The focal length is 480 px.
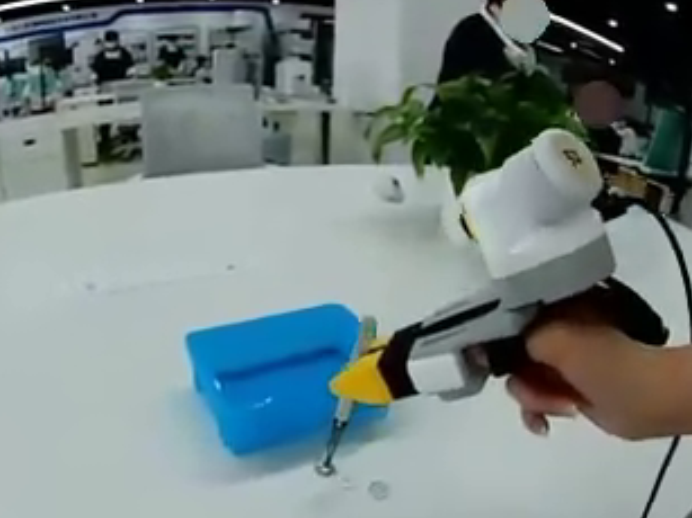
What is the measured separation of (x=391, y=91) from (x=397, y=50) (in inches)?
10.09

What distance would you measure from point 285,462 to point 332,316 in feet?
0.564

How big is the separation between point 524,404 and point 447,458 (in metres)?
0.148

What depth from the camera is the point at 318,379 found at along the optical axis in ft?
1.471

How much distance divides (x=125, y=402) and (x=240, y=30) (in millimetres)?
5123

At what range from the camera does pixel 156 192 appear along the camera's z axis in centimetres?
97.8

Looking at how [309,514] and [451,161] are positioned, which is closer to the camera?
[309,514]

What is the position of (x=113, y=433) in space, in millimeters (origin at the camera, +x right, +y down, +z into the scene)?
(-193, 147, 348)

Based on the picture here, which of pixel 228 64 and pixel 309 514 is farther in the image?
pixel 228 64

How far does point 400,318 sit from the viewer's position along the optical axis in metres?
0.576

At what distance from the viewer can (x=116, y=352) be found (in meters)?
0.451

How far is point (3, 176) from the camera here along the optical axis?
6.383 feet

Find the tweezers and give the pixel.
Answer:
(332, 442)

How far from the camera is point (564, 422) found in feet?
1.421

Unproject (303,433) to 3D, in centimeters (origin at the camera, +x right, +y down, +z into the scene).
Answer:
(-3.3, 14.5, 37.9)

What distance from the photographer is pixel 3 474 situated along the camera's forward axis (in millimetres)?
281

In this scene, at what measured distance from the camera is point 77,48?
3.881m

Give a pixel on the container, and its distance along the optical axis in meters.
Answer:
(271, 379), 0.438 meters

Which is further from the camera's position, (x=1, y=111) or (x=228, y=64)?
(x=1, y=111)
